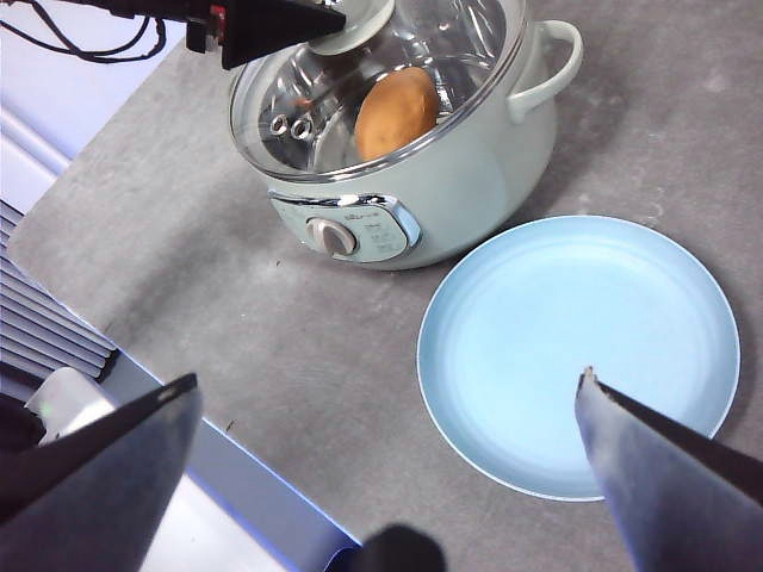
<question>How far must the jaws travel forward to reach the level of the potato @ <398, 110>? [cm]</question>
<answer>31.8</answer>
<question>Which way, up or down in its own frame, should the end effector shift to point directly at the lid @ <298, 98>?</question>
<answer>up</answer>
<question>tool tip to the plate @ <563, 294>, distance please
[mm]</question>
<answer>288</answer>
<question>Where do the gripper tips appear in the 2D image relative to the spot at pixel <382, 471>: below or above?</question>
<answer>above</answer>
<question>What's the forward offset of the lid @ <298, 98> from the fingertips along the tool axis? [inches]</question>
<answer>14.8</answer>
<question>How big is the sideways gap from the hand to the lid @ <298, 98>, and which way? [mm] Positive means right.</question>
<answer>-78</answer>
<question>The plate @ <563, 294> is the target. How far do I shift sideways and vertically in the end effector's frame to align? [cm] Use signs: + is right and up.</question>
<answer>12.6, -7.7</answer>
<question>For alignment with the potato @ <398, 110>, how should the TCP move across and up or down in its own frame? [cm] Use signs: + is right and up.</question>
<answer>0.7, 4.8</answer>
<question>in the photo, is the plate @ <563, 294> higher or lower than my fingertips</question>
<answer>higher</answer>
